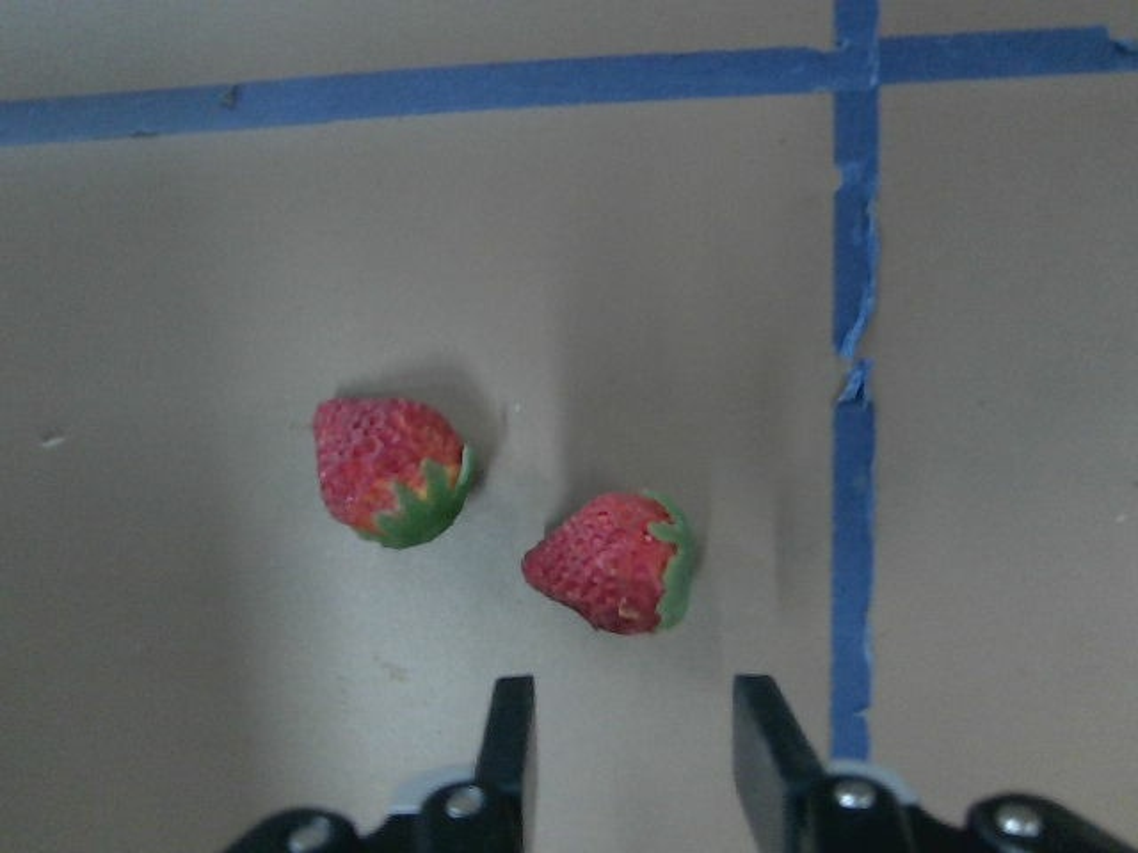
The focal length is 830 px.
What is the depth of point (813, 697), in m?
0.197
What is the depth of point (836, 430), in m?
0.189
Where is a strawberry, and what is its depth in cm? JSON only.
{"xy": [614, 564], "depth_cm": 16.9}
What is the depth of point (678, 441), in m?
0.190
